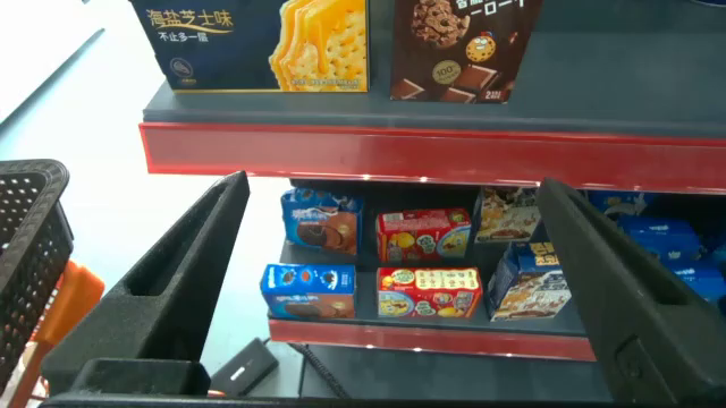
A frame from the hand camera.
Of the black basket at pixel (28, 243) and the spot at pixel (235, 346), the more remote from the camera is the spot at pixel (235, 346).
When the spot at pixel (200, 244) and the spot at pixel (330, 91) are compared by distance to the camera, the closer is the spot at pixel (200, 244).
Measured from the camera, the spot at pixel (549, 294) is 0.510 m away.
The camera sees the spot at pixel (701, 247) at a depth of 0.538 m.
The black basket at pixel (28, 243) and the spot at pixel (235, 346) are 0.838 m apart.
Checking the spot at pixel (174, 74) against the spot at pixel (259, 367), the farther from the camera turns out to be the spot at pixel (259, 367).
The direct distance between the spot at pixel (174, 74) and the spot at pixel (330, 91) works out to 0.117 m.
